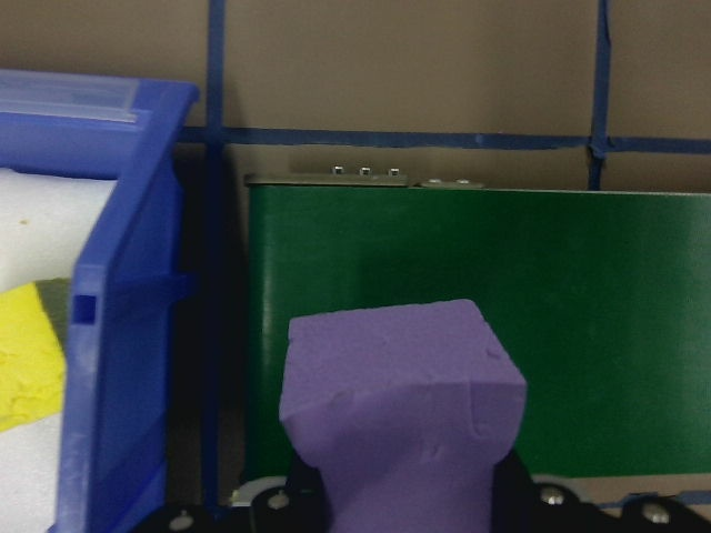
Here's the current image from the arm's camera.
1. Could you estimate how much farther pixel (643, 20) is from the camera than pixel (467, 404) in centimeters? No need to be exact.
21 centimeters
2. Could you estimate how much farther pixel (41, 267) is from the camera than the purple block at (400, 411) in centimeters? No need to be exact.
16 centimeters
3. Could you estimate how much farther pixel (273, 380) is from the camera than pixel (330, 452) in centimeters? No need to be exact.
13 centimeters
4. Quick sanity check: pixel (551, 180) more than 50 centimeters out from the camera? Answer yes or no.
no
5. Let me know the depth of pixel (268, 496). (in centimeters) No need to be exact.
11 centimeters
